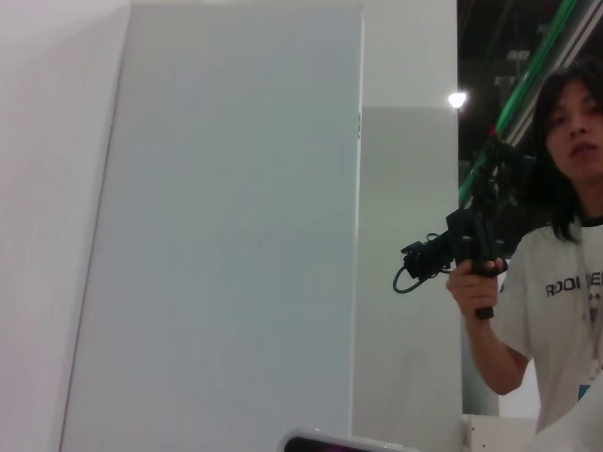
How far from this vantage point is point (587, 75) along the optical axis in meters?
1.086

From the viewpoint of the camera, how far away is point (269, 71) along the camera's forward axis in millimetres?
967

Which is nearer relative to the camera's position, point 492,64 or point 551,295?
point 551,295

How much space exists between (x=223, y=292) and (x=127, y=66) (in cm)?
40.6

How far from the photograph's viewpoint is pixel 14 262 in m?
0.715

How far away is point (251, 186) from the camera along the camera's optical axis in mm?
919

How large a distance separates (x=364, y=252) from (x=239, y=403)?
116.7cm

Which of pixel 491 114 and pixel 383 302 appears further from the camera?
pixel 491 114

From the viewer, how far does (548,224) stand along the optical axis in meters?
1.174

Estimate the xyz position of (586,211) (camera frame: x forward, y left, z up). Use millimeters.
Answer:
(1115, -513, 26)

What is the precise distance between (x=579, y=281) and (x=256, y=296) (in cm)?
58.6

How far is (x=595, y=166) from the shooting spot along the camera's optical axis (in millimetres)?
1070

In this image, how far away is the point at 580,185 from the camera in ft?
3.658

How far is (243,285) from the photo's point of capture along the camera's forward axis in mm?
879

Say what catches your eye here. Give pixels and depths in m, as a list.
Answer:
- person (568,286): 1.094 m

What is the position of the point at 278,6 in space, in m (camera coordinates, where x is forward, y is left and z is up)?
(0.994, 0.036, 0.355)

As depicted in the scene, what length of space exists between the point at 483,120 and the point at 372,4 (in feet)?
10.515

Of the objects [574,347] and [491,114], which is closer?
[574,347]
